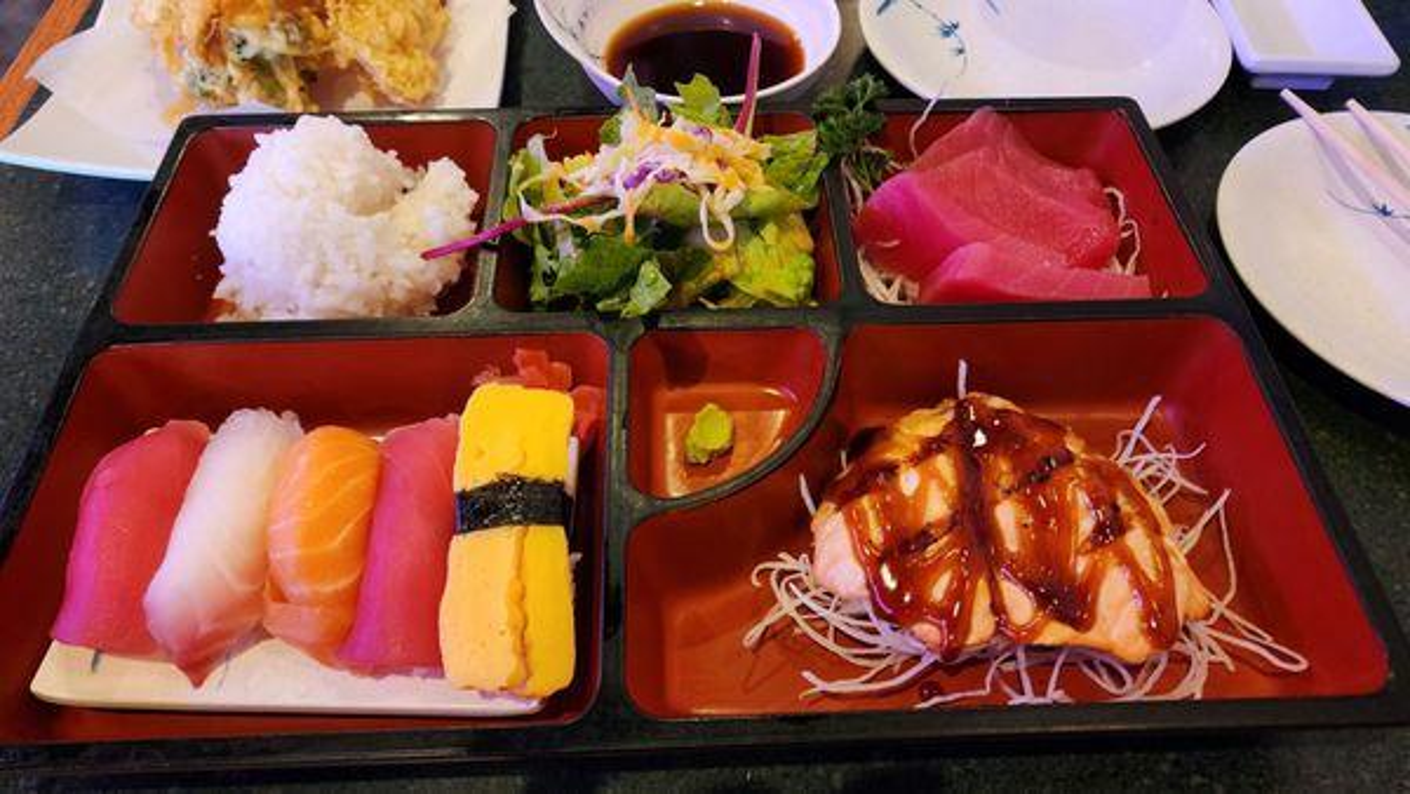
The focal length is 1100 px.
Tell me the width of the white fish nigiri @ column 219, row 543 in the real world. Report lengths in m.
0.025 m.

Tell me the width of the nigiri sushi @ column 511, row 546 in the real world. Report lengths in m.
0.027 m.

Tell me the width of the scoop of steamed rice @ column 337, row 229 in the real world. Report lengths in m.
0.077 m.

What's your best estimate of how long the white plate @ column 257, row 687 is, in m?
0.123 m.

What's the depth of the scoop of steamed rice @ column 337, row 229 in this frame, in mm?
325 mm.

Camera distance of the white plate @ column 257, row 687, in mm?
269 mm.

